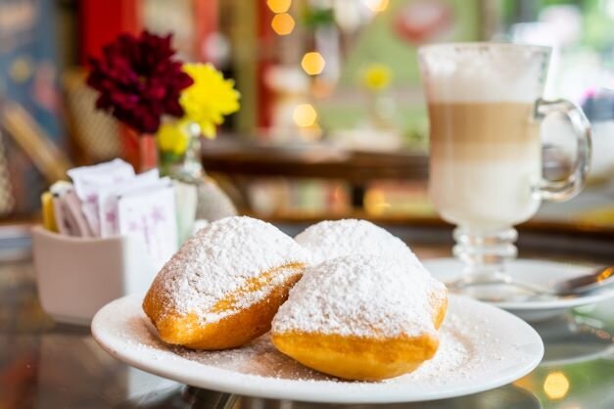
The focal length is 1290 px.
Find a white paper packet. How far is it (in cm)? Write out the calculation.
Position in the image: (151, 220)
Edges: (138, 191), (167, 260)
Size in pixels = sqrt((167 - 138)**2 + (260 - 191)**2) = 75 px
Physical size ~ 4.6 cm
Depth = focal length * physical size / size in pixels = 1290 * 4.6 / 75 = 79.1 cm
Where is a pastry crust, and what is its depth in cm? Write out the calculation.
Position in the image: (361, 318)
Edges: (273, 324), (444, 314)
Size in pixels = sqrt((444 - 273)**2 + (324 - 314)**2) = 171 px
Physical size ~ 8.0 cm
Depth = focal length * physical size / size in pixels = 1290 * 8.0 / 171 = 60.4 cm
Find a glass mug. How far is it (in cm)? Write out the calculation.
Position in the image: (493, 145)
Edges: (489, 43), (496, 280)
Size in pixels = sqrt((496 - 489)**2 + (280 - 43)**2) = 237 px
Physical size ~ 16.0 cm
Depth = focal length * physical size / size in pixels = 1290 * 16.0 / 237 = 87.1 cm
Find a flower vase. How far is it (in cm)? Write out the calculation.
Position in the image: (203, 183)
Edges: (189, 126), (217, 219)
Size in pixels = sqrt((217 - 189)**2 + (219 - 126)**2) = 97 px
Physical size ~ 6.6 cm
Depth = focal length * physical size / size in pixels = 1290 * 6.6 / 97 = 87.8 cm
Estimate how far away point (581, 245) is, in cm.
103.5
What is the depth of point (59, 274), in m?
0.77
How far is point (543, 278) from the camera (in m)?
0.86
